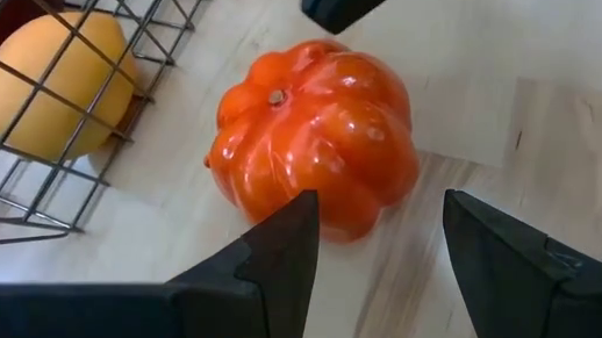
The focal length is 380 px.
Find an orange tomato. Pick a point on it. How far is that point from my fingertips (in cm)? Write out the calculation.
Where the fingertips would meet: at (383, 205), depth ≈ 11.0 cm
Orange tomato: at (313, 119), depth ≈ 11.8 cm
Forward = object depth - fingertip depth = 11.8 - 11.0 = 0.8 cm
Right of the fingertips ≈ -2.1 cm
Down from the fingertips ≈ -2.5 cm
Total distance = √(forward² + right² + down²) = √(0.8² + (-2.1)² + (-2.5)²) = 3.4 cm
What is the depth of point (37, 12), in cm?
21.7
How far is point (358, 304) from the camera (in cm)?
15.5
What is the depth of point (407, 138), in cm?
12.8
